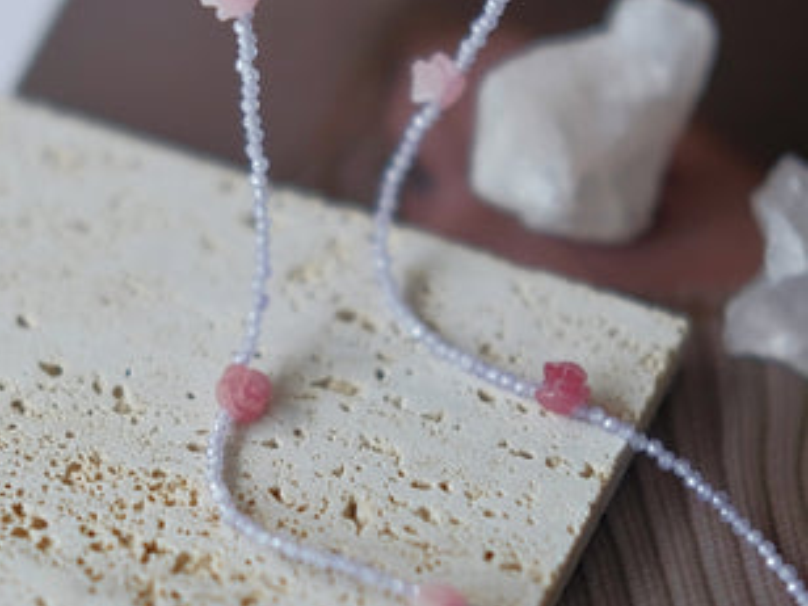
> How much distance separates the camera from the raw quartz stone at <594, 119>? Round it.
34 centimetres
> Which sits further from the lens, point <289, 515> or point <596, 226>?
point <596, 226>
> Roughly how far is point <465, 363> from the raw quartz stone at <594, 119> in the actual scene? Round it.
5 centimetres
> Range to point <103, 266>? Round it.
32 centimetres
